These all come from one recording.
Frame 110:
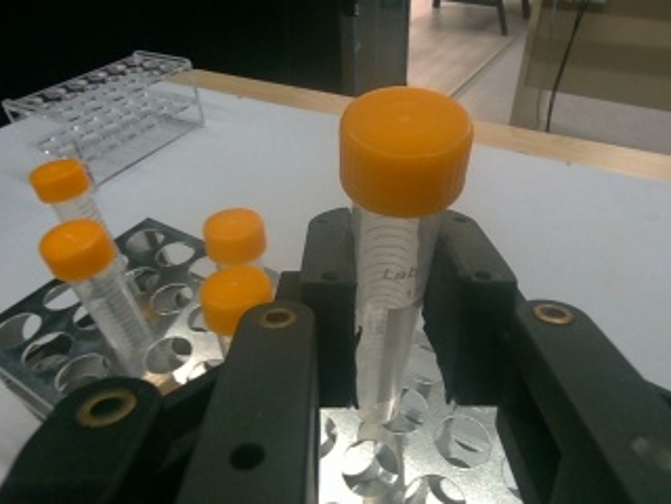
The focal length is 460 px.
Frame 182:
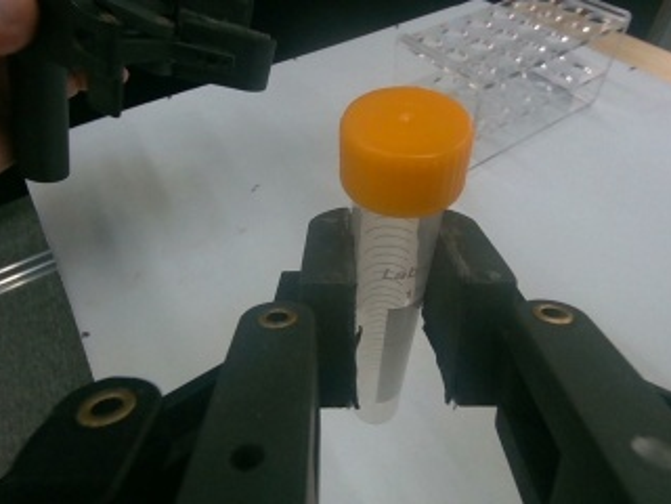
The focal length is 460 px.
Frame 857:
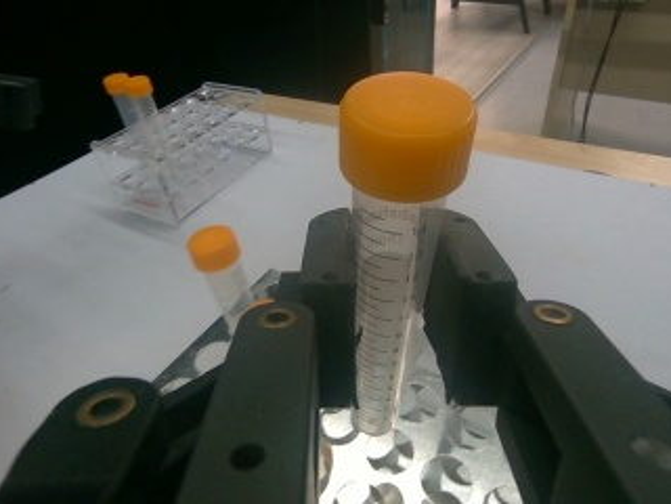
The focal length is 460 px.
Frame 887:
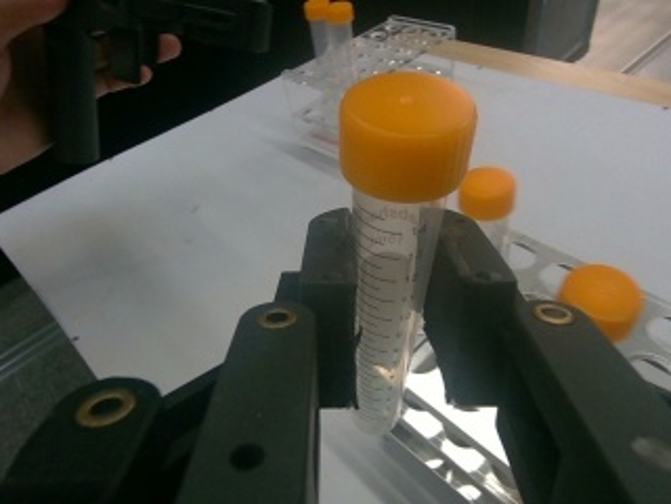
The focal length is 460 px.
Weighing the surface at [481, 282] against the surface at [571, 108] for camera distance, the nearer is the surface at [481, 282].
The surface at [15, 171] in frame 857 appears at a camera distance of 924 mm.
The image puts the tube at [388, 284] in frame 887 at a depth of 82 mm.
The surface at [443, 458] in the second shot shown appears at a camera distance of 199 mm.
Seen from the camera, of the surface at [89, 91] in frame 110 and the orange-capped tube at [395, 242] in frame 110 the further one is the surface at [89, 91] in frame 110.
